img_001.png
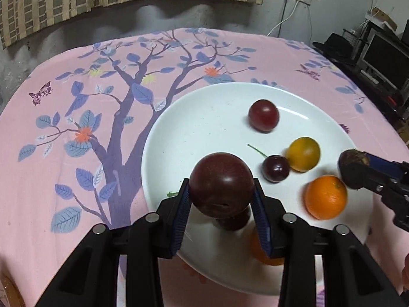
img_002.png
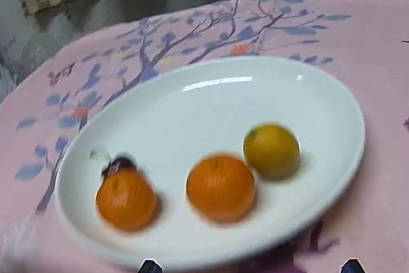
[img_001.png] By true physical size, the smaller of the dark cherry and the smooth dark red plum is the dark cherry.
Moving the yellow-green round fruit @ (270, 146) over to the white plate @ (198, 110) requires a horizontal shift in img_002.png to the left.
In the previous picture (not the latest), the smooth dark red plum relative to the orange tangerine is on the left.
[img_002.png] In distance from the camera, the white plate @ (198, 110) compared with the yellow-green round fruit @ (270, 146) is farther.
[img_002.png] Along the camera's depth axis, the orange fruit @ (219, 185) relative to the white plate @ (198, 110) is closer.
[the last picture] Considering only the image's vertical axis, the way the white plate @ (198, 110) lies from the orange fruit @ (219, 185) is up.
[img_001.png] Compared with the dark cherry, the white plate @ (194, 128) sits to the left in the photo.
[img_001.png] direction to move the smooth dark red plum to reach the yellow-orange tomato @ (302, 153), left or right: right
